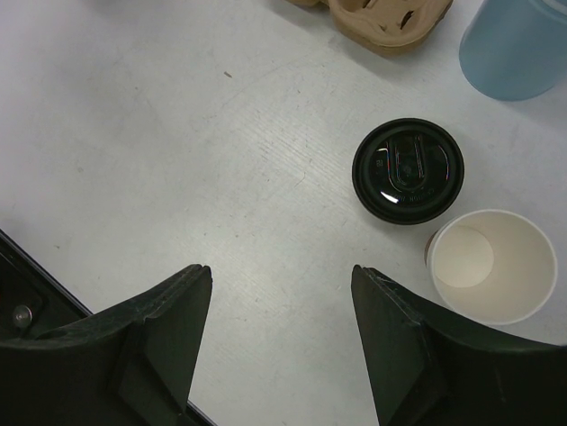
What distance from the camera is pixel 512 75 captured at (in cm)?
31.7

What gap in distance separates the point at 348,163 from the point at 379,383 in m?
0.305

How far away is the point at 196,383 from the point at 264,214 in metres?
0.216

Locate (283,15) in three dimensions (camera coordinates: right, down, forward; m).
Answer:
(-0.001, -0.232, 0.413)

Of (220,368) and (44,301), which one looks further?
(44,301)

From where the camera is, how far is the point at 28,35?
487 mm

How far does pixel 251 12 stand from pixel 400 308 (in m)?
0.429

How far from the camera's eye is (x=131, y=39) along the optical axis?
0.453m

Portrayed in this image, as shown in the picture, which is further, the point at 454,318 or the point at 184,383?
the point at 184,383

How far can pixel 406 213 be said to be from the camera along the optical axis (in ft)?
0.919

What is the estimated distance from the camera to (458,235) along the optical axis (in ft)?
1.172

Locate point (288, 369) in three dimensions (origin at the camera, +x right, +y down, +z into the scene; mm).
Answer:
(6, 176, 397)

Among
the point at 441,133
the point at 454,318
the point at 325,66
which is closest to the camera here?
the point at 454,318

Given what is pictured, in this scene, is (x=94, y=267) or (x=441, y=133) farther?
(x=94, y=267)

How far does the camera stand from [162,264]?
43.3 cm

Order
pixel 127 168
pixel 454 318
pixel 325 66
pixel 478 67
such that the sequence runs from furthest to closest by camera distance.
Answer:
pixel 127 168 > pixel 325 66 > pixel 478 67 > pixel 454 318

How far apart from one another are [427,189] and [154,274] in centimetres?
32.8

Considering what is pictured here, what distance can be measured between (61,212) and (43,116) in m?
0.135

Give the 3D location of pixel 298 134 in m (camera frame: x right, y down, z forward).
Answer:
(0.017, -0.089, 0.405)

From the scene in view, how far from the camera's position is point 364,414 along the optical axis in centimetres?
37.8

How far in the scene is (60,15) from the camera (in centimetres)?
47.7

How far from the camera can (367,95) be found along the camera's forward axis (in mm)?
391

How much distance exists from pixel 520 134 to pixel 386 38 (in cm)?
17.1
